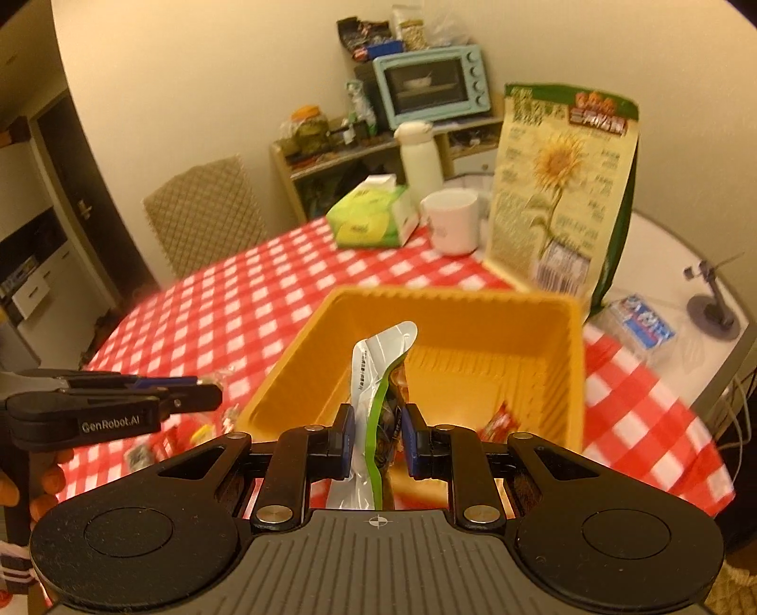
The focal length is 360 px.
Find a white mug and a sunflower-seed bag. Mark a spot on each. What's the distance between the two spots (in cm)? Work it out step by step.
White mug: pixel (450, 210), depth ≈ 48.5 cm
Sunflower-seed bag: pixel (566, 156), depth ≈ 32.5 cm
Offset in the image plane ≈ 11.1 cm
Depth offset = 48.5 - 32.5 = 16.0 cm
Distance = √(offset in the image plane² + depth offset²) = √(11.1² + 16.0²) = 19.5 cm
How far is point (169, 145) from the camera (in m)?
1.170
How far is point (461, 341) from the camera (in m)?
0.379
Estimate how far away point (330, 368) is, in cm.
39.1
